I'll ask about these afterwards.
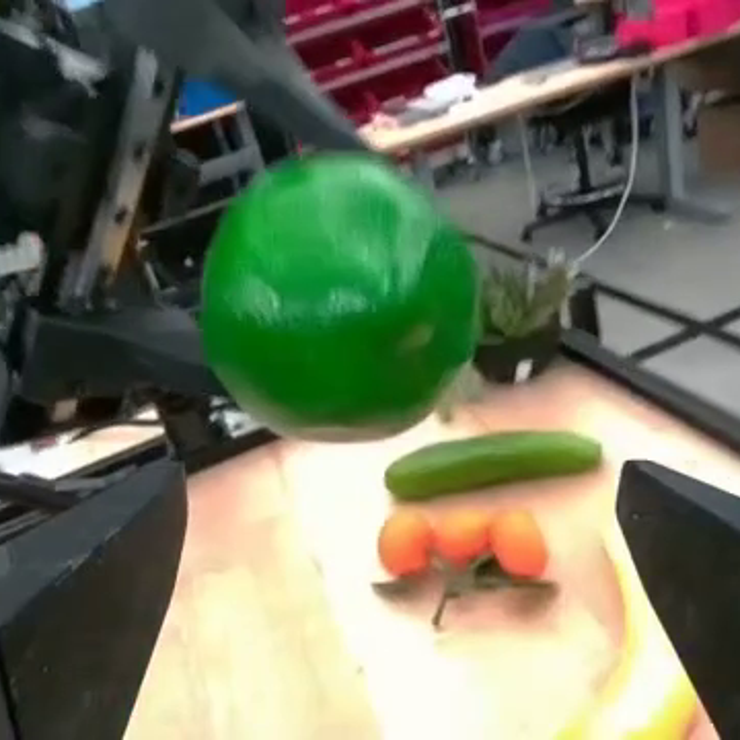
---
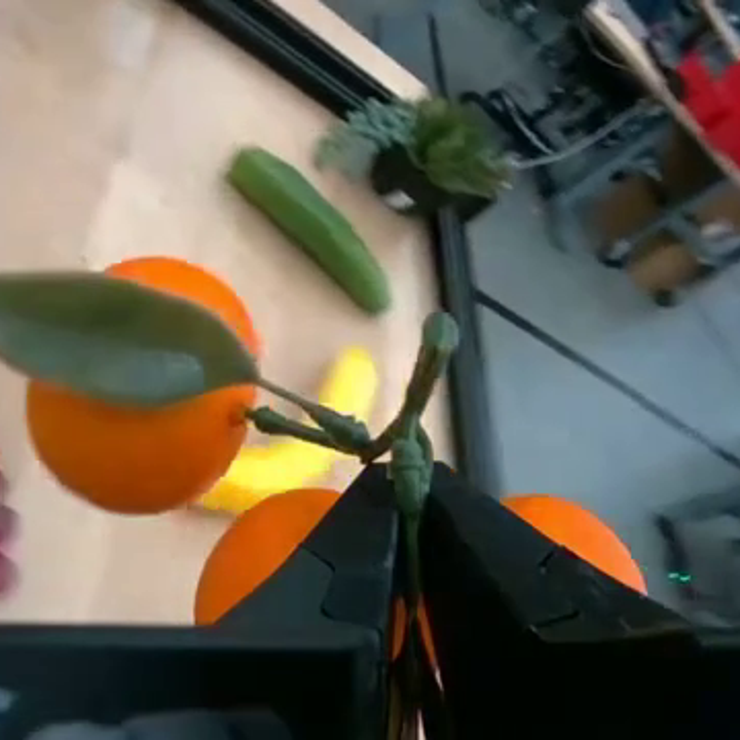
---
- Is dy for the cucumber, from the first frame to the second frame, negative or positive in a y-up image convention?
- Positive.
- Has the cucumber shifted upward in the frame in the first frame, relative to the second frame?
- No.
